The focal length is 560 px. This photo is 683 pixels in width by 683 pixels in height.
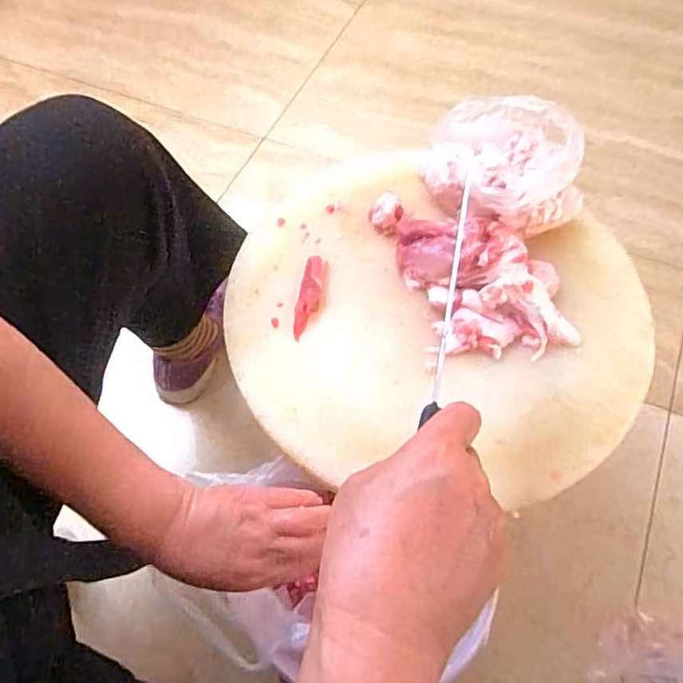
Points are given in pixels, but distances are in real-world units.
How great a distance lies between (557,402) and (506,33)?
3.548ft

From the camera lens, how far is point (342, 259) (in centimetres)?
59.1

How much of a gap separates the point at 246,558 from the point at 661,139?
3.634 feet

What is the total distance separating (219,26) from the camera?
4.342 ft

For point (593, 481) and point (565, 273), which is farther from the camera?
point (593, 481)

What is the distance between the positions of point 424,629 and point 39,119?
457 millimetres

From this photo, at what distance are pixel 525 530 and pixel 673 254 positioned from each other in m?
0.550

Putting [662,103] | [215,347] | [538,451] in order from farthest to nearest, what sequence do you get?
1. [662,103]
2. [215,347]
3. [538,451]

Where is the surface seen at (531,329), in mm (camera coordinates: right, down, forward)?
(179, -11, 526)

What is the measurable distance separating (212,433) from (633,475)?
59.4 centimetres

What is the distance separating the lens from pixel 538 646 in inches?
26.43

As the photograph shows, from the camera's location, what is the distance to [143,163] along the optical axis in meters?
0.518

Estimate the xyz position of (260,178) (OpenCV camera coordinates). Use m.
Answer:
(-0.152, -0.307, 1.055)

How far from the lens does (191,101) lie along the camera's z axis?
1153 mm

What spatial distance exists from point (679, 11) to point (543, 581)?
136.3 centimetres

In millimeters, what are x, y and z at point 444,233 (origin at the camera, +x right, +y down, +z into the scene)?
(101, -105, 546)

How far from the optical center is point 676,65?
1202 millimetres

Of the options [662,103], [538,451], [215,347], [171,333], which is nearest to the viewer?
[538,451]

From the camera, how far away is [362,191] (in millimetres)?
620

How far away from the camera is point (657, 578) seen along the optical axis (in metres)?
0.695

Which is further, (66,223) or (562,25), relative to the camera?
(562,25)

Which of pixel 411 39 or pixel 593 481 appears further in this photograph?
pixel 411 39

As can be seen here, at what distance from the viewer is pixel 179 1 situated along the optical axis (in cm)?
137.0
